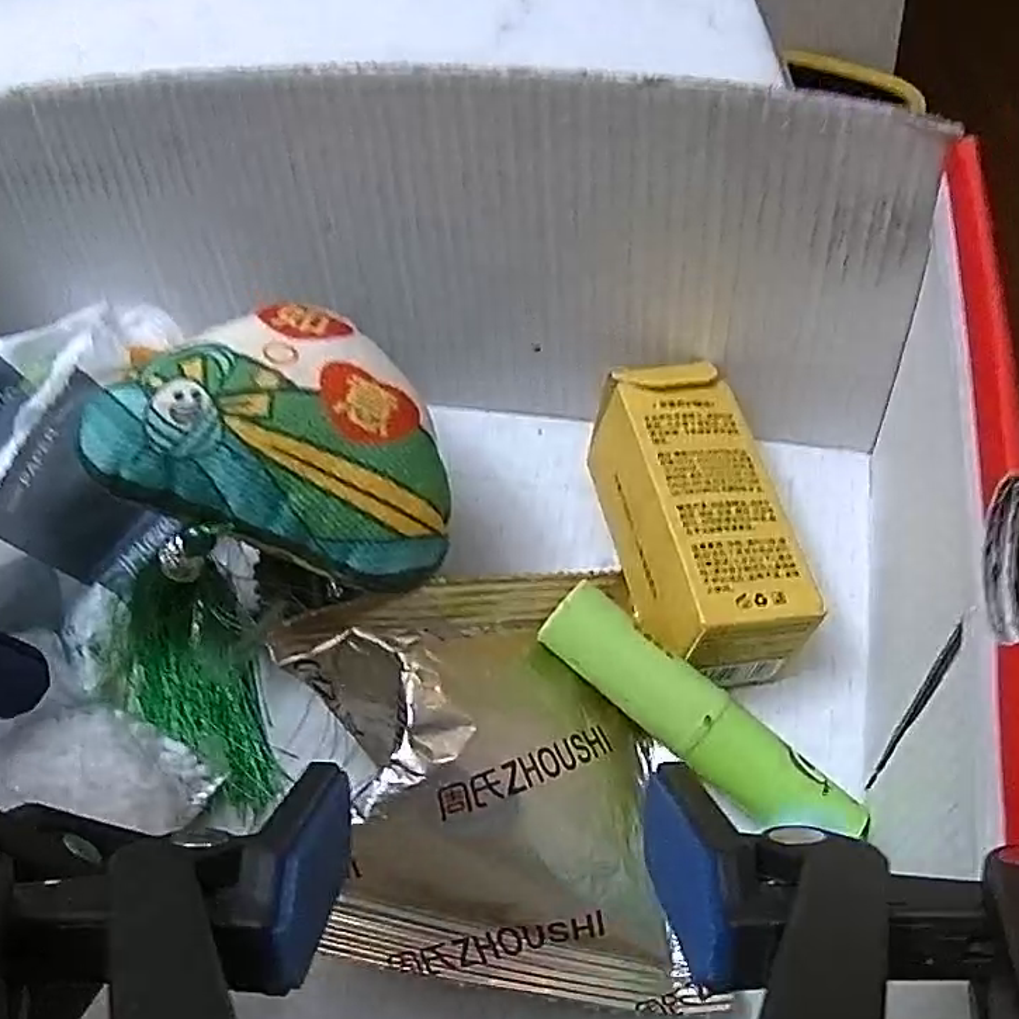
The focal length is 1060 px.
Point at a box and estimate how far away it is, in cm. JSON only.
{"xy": [723, 592], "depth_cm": 21.9}
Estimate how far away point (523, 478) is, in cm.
28.4
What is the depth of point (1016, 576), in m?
0.15
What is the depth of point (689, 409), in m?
0.25
